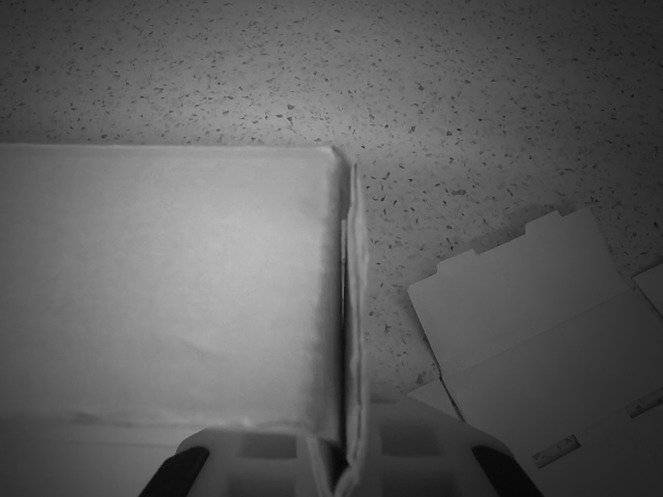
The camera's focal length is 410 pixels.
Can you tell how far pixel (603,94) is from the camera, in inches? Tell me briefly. About 9.2 in.
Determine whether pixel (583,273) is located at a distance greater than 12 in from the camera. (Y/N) N
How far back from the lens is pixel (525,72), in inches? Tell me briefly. Close to 9.6 in.
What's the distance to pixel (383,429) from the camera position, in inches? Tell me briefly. I'd say 2.8 in.
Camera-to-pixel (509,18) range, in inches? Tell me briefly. The depth is 10.3 in.
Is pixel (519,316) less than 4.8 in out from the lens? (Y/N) N
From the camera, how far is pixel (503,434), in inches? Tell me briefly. It's roughly 6.5 in from the lens.
